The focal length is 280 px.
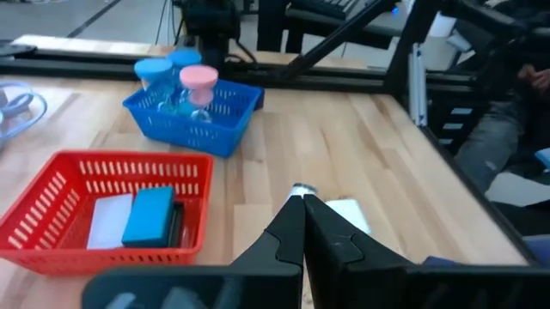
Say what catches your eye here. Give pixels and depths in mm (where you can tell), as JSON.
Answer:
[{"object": "white block", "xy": [347, 214]}, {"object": "blue tray", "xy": [192, 123], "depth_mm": 335}]

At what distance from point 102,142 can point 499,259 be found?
1.613 feet

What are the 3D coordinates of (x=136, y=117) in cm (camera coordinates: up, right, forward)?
(5.0, -17.8, 34.9)

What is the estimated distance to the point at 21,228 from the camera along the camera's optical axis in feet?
0.72

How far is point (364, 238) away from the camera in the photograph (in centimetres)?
6.9

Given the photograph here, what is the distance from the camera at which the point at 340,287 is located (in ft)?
0.20

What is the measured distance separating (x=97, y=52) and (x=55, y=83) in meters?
0.10

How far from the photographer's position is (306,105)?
494 mm

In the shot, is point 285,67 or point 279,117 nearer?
point 279,117

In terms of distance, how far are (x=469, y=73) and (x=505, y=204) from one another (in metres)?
0.30

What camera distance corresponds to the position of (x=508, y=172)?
1066mm

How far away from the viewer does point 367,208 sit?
0.33m

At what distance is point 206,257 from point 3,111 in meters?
0.33

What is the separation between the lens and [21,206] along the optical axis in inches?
8.72

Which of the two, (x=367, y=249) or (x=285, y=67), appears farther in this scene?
(x=285, y=67)

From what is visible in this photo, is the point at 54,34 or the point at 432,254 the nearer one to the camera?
the point at 432,254

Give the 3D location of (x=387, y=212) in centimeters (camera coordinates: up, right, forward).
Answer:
(-6.6, 13.0, 33.0)

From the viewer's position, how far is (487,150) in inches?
34.69
